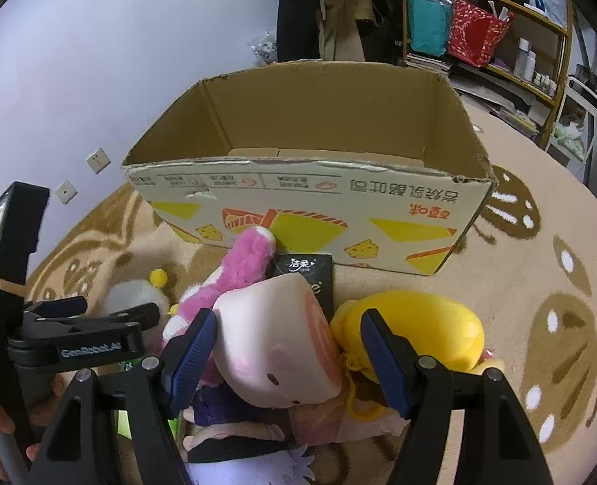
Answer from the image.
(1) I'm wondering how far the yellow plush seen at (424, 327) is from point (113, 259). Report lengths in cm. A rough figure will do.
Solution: 31 centimeters.
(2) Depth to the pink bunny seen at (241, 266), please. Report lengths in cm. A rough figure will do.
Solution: 15 centimeters.
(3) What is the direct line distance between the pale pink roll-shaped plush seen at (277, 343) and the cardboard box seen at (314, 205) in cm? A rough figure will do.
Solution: 8 centimeters.
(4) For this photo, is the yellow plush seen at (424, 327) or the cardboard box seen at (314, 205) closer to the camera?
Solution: The yellow plush.
